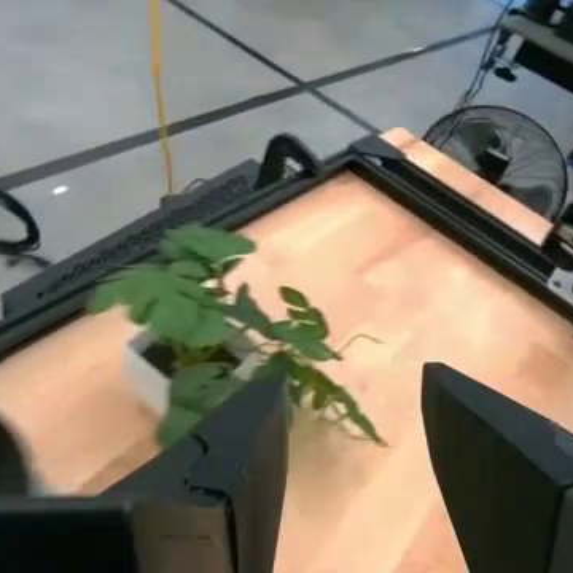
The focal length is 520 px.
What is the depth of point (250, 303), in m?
0.362
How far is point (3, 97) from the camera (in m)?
1.972
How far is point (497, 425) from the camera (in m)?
0.075
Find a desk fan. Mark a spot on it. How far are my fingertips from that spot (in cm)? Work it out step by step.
Where the fingertips would meet: pixel (351, 381), depth ≈ 11.0 cm
Desk fan: pixel (484, 136), depth ≈ 180.6 cm
Forward = object depth - fingertip depth = 180.6 - 11.0 = 169.6 cm
Right of the fingertips ≈ 62.7 cm
Down from the fingertips ≈ -56.6 cm
Straight-line distance = √(forward² + right² + down²) = √(169.6² + 62.7² + (-56.6)²) = 189.5 cm
